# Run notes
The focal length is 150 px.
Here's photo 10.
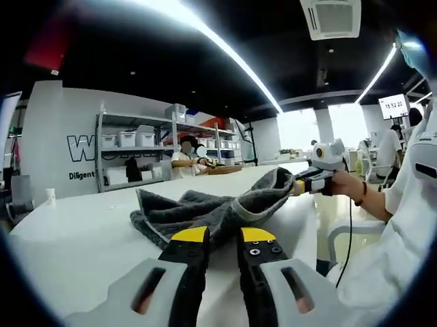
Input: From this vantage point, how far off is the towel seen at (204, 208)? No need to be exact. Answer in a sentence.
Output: The distance between the lens and the towel seen at (204, 208) is 0.3 m.
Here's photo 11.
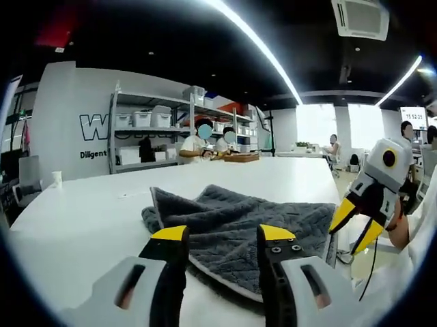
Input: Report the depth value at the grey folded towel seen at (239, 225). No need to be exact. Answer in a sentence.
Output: In camera coordinates, the grey folded towel seen at (239, 225) has a depth of 0.2 m.
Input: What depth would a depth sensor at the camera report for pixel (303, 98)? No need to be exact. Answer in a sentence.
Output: Looking through the camera, pixel (303, 98) is about 4.4 m away.
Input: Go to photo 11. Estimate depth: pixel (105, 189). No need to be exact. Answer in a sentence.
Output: Seen from the camera, pixel (105, 189) lies at a depth of 0.5 m.
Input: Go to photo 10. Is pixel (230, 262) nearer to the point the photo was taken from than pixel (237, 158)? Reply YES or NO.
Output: YES
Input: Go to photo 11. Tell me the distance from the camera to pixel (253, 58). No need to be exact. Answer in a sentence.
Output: The distance from the camera to pixel (253, 58) is 2.4 m.
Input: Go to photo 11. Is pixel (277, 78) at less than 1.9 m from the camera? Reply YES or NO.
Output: NO
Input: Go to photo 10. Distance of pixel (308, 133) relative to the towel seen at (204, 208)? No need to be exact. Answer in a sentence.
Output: Going straight from the towel seen at (204, 208) to pixel (308, 133) covers 5.7 m.
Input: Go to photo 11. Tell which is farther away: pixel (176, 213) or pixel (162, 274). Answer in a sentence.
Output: As for pixel (176, 213) and pixel (162, 274), the farther away is pixel (176, 213).
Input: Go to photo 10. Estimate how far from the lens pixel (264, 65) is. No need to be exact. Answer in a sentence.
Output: In camera coordinates, pixel (264, 65) has a depth of 2.6 m.
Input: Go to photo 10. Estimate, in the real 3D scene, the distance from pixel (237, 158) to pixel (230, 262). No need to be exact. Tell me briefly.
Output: Straight-line distance, pixel (237, 158) to pixel (230, 262): 5.0 m.
